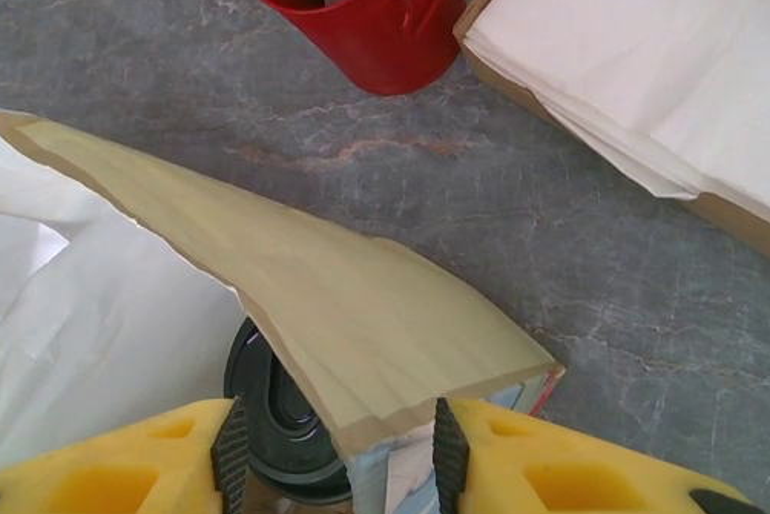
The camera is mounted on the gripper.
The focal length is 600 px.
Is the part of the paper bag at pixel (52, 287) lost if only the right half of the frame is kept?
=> Yes.
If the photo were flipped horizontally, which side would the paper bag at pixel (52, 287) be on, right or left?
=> Right.
